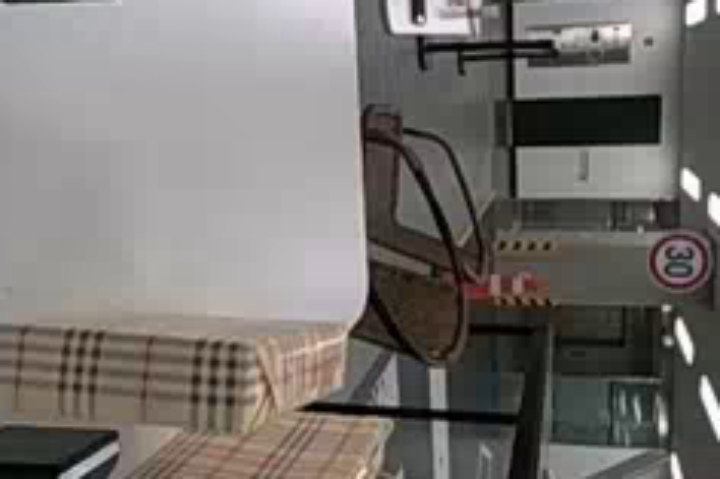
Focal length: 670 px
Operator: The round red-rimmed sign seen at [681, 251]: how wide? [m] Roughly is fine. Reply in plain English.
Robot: Width-wise, the round red-rimmed sign seen at [681, 251] comes in at 0.42 m.
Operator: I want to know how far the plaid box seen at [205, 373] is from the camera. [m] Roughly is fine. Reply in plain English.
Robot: The plaid box seen at [205, 373] appears at a camera distance of 0.21 m.
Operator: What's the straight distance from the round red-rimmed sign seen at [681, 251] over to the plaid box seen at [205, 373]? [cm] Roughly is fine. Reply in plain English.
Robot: The vector from the round red-rimmed sign seen at [681, 251] to the plaid box seen at [205, 373] has a length of 489 cm.
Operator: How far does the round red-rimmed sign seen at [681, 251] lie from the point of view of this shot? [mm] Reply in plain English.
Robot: The round red-rimmed sign seen at [681, 251] lies at roughly 4715 mm from the camera.
